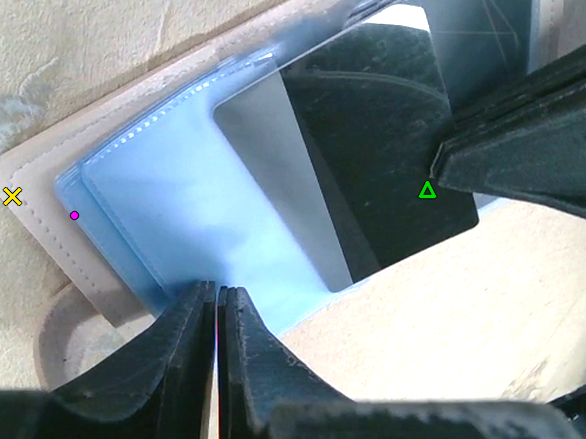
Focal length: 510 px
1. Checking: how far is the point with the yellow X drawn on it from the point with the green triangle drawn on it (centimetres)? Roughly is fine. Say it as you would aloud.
eleven centimetres
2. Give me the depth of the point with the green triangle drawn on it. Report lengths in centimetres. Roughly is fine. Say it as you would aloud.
sixteen centimetres
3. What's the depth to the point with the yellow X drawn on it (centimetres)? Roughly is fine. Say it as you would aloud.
eleven centimetres
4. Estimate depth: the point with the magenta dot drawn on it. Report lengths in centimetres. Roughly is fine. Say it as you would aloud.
twelve centimetres
